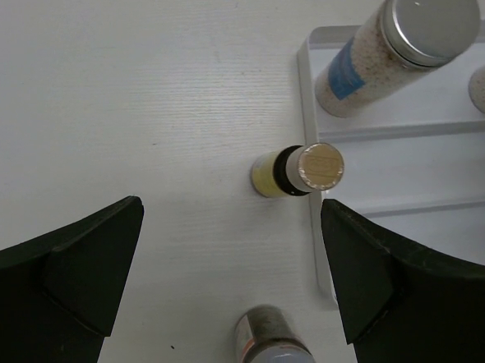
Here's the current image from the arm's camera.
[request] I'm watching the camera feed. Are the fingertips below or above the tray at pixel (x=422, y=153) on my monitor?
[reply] below
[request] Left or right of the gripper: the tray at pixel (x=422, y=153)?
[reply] right
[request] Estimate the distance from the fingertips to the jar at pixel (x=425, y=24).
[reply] approximately 16 centimetres
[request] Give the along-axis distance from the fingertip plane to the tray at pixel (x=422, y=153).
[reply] approximately 15 centimetres
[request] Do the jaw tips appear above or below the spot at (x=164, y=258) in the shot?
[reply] above
